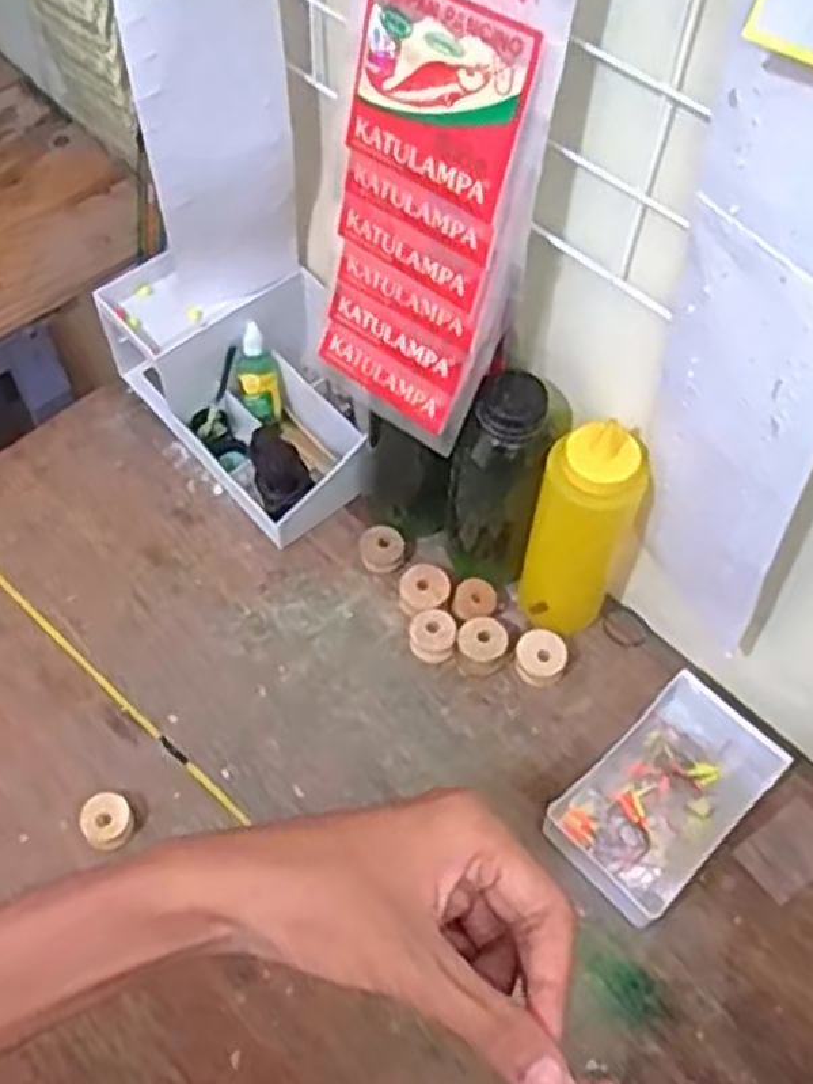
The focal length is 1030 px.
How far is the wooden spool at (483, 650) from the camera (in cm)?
71.8
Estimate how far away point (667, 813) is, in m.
0.638
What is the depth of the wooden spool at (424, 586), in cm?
74.0
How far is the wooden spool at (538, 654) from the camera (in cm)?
71.1
